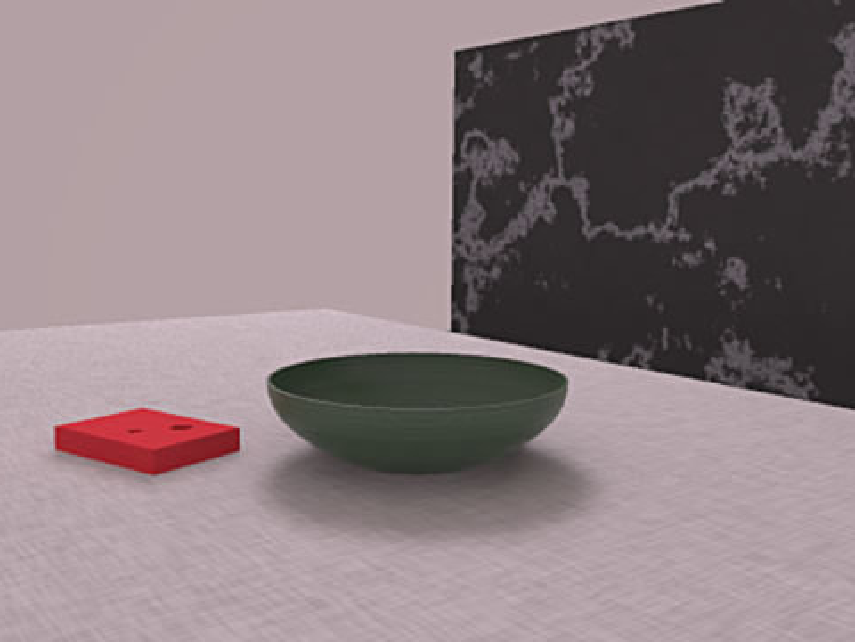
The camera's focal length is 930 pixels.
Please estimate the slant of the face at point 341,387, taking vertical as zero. About 36 deg.
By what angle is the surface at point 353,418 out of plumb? About 11 deg.
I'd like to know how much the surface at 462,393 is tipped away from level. About 46 deg.
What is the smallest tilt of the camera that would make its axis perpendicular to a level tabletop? About 83 deg.
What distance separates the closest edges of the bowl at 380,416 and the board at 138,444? About 2 centimeters.
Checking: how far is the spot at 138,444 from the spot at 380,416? About 11 centimeters.
